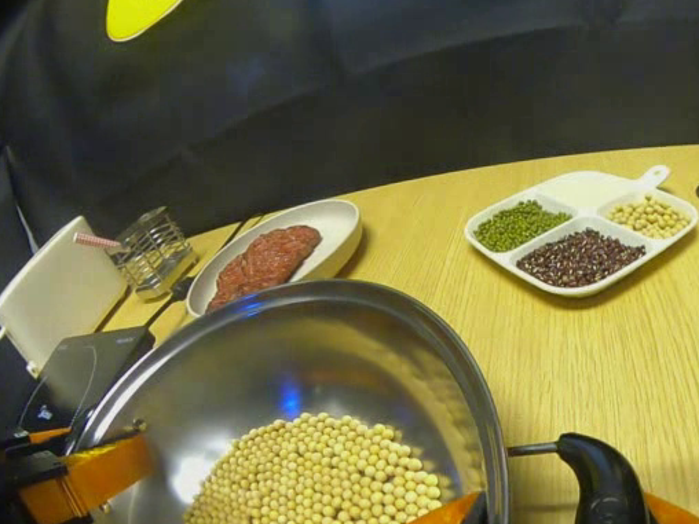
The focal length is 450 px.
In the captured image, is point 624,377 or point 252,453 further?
point 252,453

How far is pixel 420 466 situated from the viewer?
185mm

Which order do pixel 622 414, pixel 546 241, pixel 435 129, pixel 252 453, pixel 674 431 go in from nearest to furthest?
pixel 674 431 → pixel 622 414 → pixel 252 453 → pixel 546 241 → pixel 435 129

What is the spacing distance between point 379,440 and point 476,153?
0.462 meters

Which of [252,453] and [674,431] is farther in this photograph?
[252,453]

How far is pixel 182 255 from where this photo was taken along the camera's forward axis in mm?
638

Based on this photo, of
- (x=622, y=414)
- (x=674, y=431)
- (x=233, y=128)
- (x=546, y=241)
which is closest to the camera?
(x=674, y=431)

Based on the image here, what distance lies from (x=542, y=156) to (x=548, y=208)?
0.202 meters

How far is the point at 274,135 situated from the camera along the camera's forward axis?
2.170ft

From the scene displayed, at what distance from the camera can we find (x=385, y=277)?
39.4cm

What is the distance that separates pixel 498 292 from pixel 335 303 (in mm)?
138

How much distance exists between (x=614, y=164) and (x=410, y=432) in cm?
41.1

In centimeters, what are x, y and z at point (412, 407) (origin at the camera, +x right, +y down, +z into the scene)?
(2.7, 7.8, 20.1)

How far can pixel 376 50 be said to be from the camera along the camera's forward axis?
20.80 inches

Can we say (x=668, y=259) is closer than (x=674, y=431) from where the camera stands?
No

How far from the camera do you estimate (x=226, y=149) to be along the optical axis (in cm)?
71.6

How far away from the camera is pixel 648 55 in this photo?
0.387 meters

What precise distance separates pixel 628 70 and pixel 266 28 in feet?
1.625

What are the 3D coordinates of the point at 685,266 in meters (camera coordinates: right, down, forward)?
(0.226, -0.002, 0.238)

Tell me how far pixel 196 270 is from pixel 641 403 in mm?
598

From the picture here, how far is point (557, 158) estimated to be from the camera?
49.0 centimetres

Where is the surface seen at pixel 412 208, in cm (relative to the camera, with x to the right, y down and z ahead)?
(7.0, -6.9, 50.6)

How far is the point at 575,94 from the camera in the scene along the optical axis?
1.499 feet
